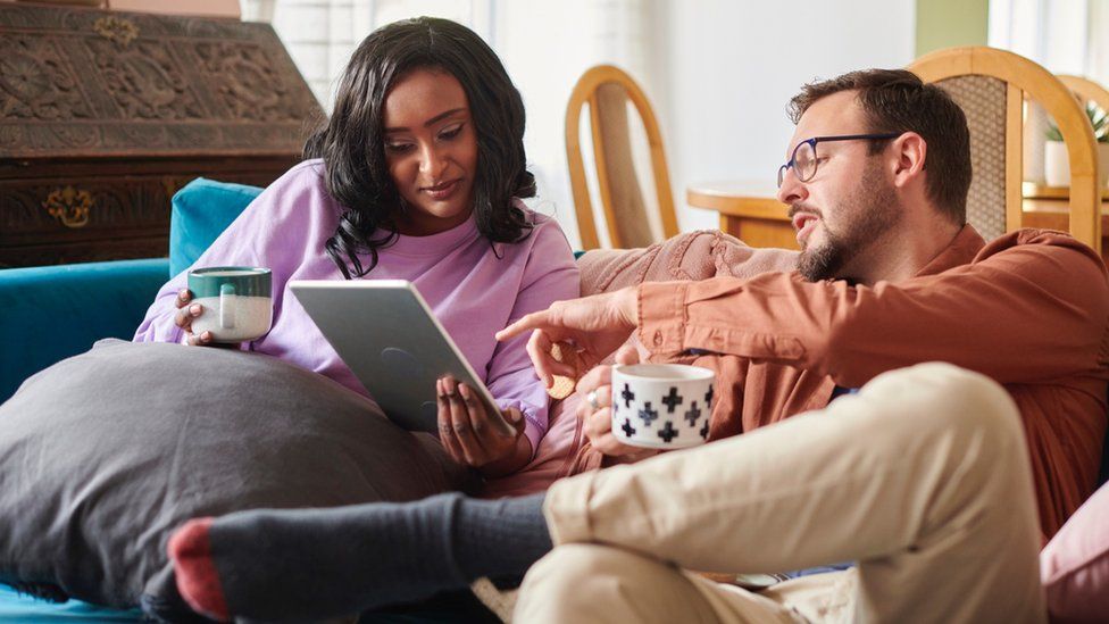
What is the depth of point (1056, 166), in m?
2.846
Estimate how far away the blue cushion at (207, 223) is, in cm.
218.9
